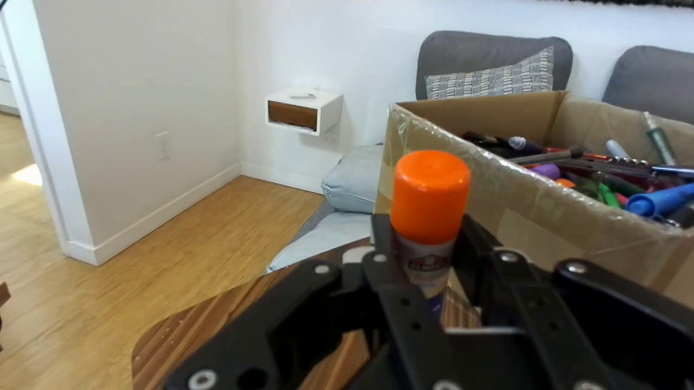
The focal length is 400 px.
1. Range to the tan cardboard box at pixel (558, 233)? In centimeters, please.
20.0cm
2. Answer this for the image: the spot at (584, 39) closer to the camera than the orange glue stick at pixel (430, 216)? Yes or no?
no
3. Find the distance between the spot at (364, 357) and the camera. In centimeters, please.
22.0cm
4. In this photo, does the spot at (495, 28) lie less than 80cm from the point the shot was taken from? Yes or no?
no
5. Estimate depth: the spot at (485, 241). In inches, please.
5.6in
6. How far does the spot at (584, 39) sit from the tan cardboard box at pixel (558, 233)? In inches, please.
78.4in
